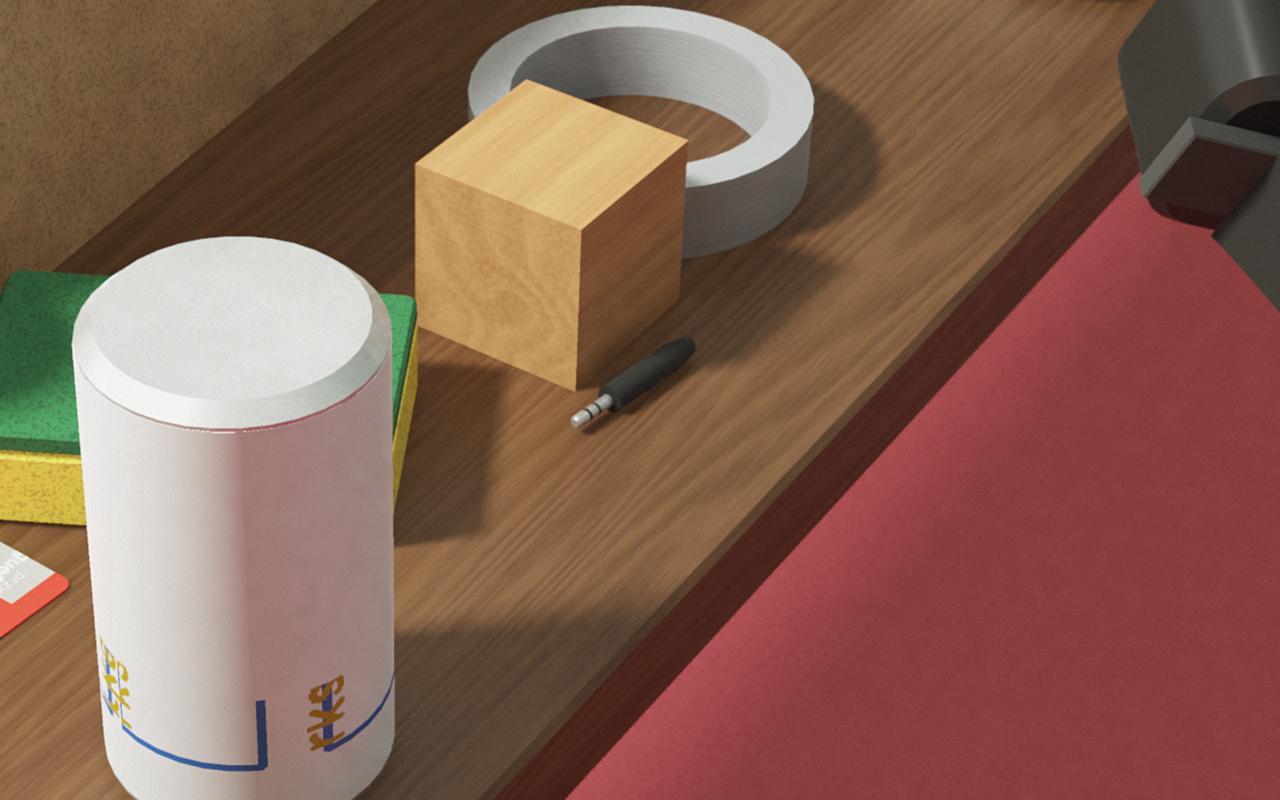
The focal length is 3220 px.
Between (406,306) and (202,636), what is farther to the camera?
(406,306)

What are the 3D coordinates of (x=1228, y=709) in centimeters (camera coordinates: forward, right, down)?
(197.8, 36.2, 19.0)

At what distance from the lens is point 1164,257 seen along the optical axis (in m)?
2.367

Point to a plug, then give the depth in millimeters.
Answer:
(638,379), 848 millimeters

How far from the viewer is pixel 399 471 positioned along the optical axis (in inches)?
32.11

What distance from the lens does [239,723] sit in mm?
693

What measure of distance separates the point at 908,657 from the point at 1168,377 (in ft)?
1.193

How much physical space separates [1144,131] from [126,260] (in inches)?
12.17

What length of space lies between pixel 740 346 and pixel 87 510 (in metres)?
0.240

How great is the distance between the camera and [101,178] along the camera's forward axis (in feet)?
2.940

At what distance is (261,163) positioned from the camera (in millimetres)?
935

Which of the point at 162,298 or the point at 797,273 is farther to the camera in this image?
the point at 797,273

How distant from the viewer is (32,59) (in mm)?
846

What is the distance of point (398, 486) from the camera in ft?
2.676

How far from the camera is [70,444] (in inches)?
30.85

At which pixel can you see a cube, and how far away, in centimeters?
(549, 233), 82.9 centimeters

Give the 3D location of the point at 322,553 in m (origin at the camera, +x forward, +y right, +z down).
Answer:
(0.672, -0.066, 0.032)

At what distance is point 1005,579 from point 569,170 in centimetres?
126.2

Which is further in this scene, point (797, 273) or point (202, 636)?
point (797, 273)
